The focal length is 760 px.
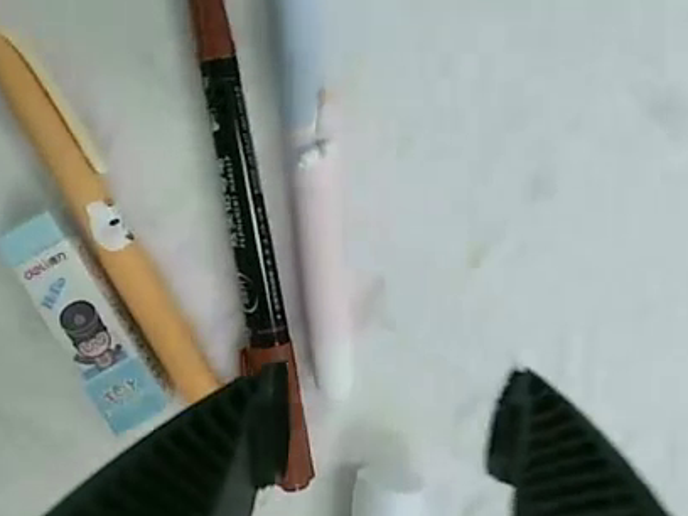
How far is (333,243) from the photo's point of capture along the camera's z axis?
0.226m

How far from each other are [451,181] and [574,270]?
0.048 m

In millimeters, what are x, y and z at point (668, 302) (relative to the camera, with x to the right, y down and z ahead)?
(102, 14, 242)

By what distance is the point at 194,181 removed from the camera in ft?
0.719

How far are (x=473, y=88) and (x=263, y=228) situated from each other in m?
0.075

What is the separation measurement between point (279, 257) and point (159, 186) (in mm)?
40

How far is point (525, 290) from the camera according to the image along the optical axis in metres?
0.235

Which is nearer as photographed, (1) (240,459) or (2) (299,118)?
(1) (240,459)

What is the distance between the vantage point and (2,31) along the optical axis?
207mm

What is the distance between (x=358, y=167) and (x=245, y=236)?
3.9 cm

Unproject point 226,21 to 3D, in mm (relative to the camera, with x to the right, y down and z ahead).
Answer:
(-33, -66, 213)

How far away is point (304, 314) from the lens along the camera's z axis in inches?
8.93

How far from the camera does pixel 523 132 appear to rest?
9.08 inches

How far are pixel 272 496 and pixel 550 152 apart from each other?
135 mm

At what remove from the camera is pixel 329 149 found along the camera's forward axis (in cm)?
22.3

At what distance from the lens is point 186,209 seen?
0.721 feet

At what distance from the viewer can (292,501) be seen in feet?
0.759

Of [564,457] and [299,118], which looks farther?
[299,118]

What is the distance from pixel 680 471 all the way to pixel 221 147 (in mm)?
178

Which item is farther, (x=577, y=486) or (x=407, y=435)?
(x=407, y=435)

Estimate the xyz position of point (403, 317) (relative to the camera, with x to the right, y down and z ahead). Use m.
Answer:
(0.018, 0.018, 0.231)
